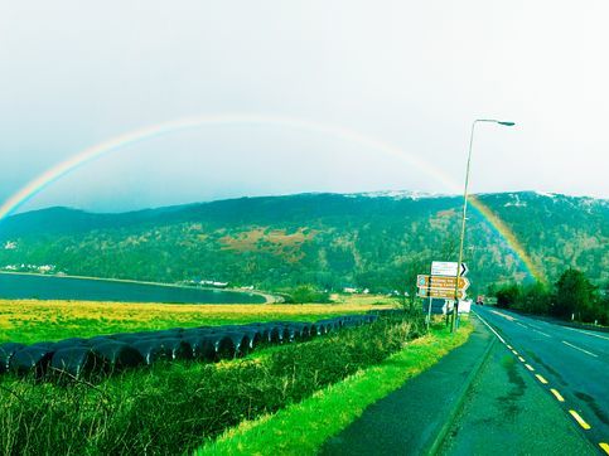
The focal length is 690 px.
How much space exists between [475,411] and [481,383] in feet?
16.7

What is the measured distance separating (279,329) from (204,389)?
21.7 meters

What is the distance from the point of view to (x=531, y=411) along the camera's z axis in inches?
552

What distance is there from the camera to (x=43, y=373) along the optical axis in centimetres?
1702

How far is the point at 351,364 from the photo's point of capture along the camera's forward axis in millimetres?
18318

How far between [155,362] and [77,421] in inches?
490

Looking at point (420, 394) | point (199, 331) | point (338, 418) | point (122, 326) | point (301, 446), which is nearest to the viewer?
point (301, 446)

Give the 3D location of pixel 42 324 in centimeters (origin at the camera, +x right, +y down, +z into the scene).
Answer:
(-2143, 788, 5477)

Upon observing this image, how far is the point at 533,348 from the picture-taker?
119 feet

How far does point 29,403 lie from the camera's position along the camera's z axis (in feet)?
28.8

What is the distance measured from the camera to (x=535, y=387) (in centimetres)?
1841

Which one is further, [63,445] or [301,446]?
[301,446]

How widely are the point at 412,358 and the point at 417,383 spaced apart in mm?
5542

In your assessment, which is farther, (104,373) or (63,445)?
(104,373)

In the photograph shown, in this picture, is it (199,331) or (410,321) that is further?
(410,321)

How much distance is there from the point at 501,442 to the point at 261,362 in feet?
28.7

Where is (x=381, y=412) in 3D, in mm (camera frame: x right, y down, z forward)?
(1348, 3323, 12480)

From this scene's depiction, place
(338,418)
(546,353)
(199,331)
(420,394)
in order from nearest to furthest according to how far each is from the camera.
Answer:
(338,418)
(420,394)
(199,331)
(546,353)

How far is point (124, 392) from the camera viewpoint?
10.5 m

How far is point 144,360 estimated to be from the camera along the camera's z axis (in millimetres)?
20258

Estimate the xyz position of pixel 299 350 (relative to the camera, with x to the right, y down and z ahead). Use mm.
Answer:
(-195, 3588, 20075)

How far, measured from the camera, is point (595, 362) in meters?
28.6

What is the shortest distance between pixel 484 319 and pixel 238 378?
68098 millimetres
